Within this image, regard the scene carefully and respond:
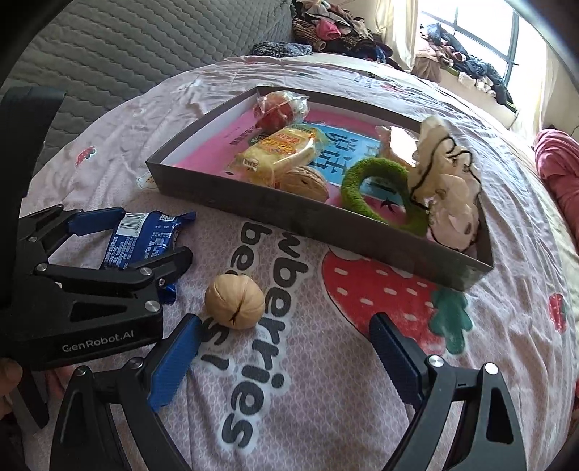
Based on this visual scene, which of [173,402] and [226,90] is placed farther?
[226,90]

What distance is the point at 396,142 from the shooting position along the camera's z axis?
0.18 m

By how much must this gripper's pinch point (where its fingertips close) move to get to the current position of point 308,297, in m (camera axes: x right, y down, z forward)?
(0.012, -0.010, 0.003)

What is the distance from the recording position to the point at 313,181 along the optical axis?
147 mm

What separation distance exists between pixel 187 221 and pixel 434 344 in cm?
19.7

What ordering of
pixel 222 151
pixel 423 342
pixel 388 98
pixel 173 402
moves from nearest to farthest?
pixel 173 402 → pixel 423 342 → pixel 222 151 → pixel 388 98

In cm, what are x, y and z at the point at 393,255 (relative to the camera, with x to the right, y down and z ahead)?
(7.2, 0.1, 14.0)

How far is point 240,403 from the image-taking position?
0.09 metres

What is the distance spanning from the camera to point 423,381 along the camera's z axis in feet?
0.19

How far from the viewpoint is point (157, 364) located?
6.7 centimetres

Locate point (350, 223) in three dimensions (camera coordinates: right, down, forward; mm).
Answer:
(39, -19, 134)

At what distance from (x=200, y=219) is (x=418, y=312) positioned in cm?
17.4

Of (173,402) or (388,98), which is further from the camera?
(388,98)

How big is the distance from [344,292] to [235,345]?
0.238 feet

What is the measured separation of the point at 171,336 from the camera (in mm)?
88

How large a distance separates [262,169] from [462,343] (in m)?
0.19

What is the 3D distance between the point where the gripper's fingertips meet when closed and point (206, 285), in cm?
5.6

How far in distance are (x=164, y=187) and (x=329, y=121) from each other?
22.2 cm

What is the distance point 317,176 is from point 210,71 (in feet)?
2.05

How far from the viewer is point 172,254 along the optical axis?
4.98 inches

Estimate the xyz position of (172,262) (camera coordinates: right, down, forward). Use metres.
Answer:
(-0.072, 0.006, 0.127)

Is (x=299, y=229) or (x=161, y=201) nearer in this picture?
(x=299, y=229)

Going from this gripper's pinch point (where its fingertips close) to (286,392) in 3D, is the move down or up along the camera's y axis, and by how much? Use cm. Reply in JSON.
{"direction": "down", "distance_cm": 3.3}

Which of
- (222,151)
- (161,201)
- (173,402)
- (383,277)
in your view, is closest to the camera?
(173,402)

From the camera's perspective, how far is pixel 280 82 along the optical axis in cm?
35.0

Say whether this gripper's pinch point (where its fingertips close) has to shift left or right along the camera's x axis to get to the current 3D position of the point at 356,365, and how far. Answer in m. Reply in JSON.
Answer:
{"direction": "right", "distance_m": 0.036}

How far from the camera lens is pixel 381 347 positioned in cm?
9.5
